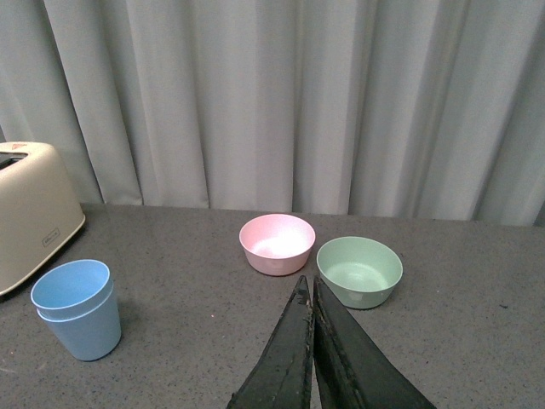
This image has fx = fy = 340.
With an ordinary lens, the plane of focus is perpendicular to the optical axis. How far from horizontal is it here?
60 degrees
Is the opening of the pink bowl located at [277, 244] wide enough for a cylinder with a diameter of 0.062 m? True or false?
true
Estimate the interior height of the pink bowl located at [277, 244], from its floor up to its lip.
0.044 m
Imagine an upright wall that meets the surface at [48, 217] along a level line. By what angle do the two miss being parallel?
3 degrees
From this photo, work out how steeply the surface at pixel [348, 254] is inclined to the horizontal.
74 degrees
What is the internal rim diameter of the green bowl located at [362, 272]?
0.114 m
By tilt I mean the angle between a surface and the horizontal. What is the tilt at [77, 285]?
70 degrees
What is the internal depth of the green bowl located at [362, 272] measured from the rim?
0.046 m
